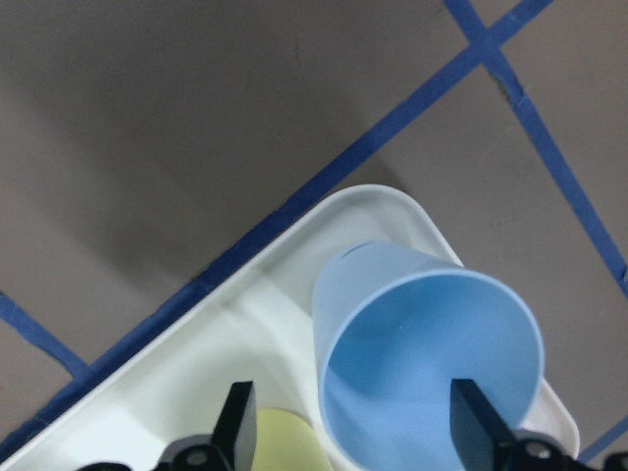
Q: Horizontal and vertical move so the jaws point at the blue cup (inches)?
A: 1.2 inches right, 0.4 inches up
Q: how far is the blue cup in front of gripper along the direction its pointing
In inches, please.
A: around 2.2 inches
